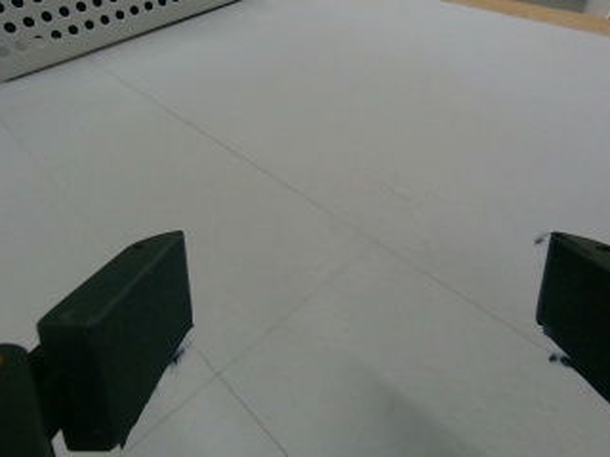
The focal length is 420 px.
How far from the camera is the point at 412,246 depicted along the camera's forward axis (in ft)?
0.647

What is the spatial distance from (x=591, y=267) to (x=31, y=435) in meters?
0.094

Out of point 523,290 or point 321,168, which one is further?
point 321,168

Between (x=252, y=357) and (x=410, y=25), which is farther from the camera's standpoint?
(x=410, y=25)

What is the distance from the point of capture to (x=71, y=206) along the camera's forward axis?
0.246 m

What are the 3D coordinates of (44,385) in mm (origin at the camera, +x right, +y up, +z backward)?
(-39, -24, -63)

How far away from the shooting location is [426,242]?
19.8cm

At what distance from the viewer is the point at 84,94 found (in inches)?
13.44

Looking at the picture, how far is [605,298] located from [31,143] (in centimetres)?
34.1

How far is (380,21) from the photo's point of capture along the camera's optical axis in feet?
1.296

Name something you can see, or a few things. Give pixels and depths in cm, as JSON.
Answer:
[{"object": "basket", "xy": [65, 29], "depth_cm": 37.5}]

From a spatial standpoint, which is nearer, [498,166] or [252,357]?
[252,357]

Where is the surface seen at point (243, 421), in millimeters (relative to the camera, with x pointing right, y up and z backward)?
(-22, -70, -149)

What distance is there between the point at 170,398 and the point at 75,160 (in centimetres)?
19.1

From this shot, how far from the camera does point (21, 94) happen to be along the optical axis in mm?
350

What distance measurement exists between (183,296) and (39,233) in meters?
0.186

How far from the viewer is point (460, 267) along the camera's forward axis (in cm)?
18.6

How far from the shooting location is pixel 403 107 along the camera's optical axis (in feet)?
0.928
